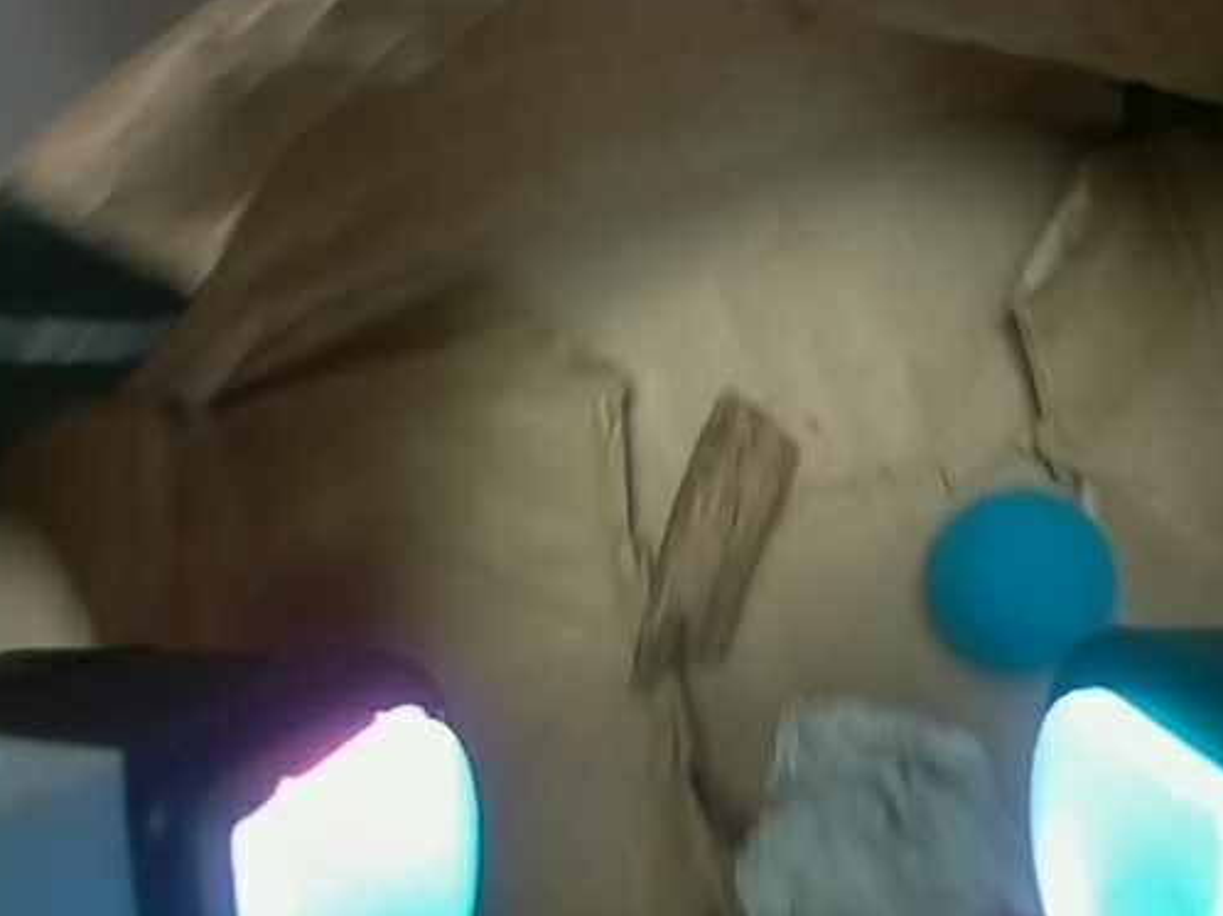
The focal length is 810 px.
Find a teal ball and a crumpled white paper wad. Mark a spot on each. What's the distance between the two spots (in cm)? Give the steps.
Teal ball: pixel (1022, 580), depth ≈ 16.8 cm
Crumpled white paper wad: pixel (880, 833), depth ≈ 15.6 cm
Gap in the image plane ≈ 5.7 cm
Depth gap = 16.8 - 15.6 = 1.2 cm
Distance = sqrt(gap in the image plane^2 + depth gap^2) = sqrt(5.7^2 + 1.2^2) = 5.8 cm
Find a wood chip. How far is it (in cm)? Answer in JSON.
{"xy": [713, 534], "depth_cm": 18.2}
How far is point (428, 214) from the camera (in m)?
0.174
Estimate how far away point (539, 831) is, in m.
0.181
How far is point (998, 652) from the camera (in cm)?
17.2
